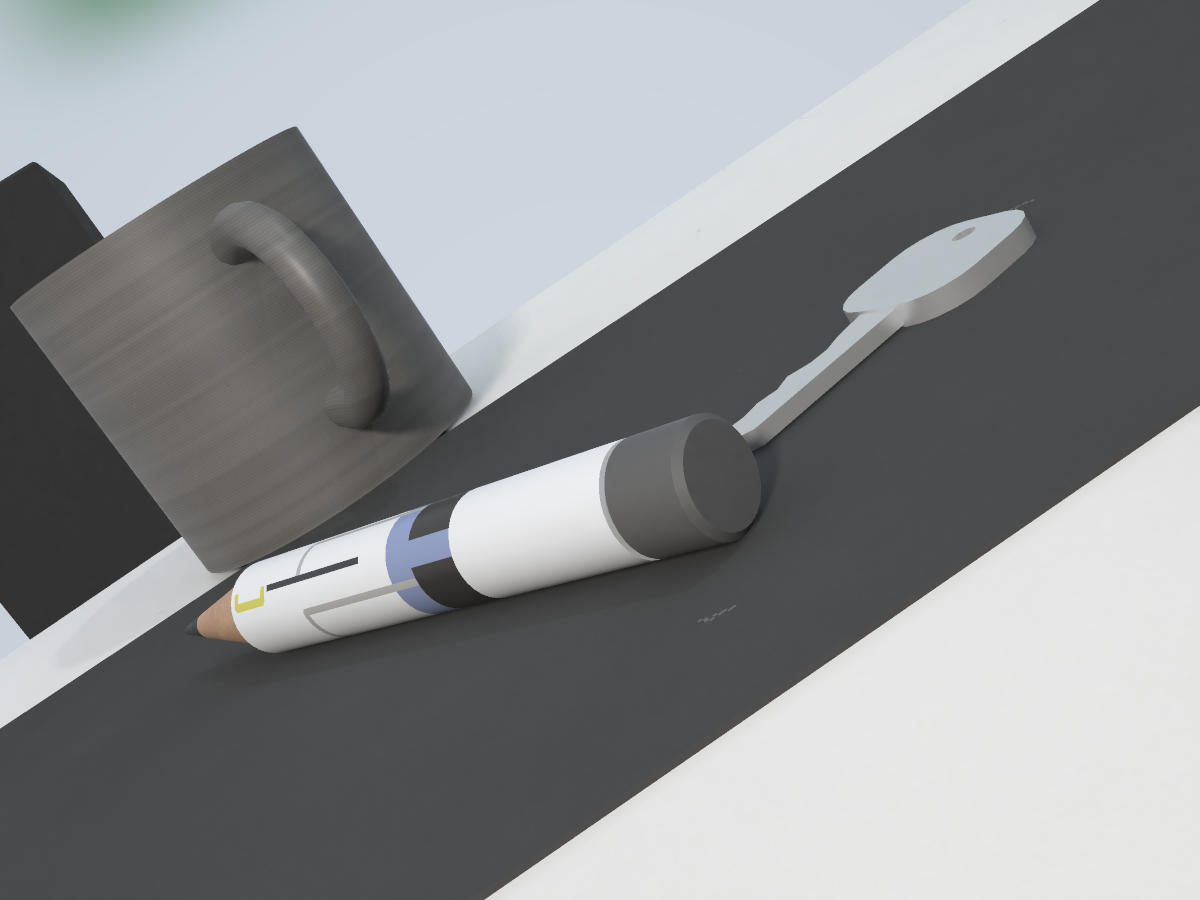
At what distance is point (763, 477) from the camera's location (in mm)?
183

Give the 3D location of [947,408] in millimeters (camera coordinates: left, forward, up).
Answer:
(-42, 168, 5)

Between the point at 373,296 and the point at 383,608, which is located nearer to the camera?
the point at 383,608

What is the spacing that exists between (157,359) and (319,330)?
0.159ft

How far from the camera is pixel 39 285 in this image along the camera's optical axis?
306 mm

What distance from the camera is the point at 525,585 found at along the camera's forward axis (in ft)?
0.61

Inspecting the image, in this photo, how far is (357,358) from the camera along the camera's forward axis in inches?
11.16

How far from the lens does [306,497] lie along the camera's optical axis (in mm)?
316

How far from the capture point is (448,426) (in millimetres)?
333

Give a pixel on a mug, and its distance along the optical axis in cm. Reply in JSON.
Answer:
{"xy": [248, 353], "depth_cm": 30.8}

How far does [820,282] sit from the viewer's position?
0.26m

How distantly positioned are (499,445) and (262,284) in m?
0.07

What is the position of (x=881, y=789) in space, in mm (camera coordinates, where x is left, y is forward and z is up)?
(-22, 110, -27)

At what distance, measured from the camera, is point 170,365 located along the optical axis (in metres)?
0.31

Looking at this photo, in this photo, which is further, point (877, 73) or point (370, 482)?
point (877, 73)

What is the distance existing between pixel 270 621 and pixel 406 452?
10.2cm

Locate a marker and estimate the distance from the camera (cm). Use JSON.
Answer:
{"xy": [503, 539], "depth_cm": 18.3}

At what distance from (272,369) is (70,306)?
0.151 feet

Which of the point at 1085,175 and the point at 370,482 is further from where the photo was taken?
the point at 370,482
